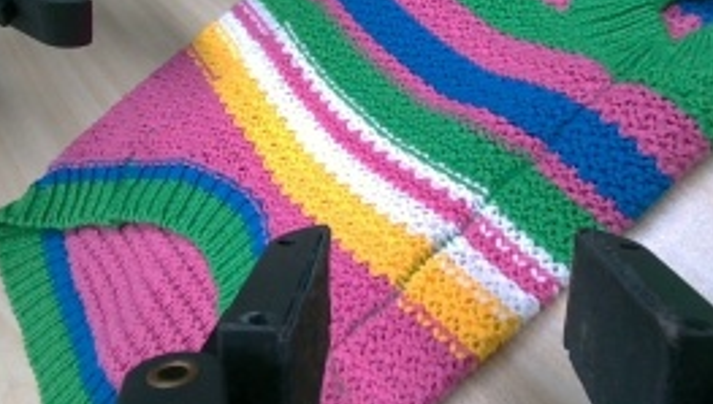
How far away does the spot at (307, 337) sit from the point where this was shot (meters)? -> about 0.081 meters
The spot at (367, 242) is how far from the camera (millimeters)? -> about 158 millimeters
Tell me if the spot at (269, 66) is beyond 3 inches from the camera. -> yes
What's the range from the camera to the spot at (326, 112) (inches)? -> about 7.4 inches
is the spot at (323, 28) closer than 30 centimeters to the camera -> yes
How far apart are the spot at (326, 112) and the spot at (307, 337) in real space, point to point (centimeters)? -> about 11.6 centimeters
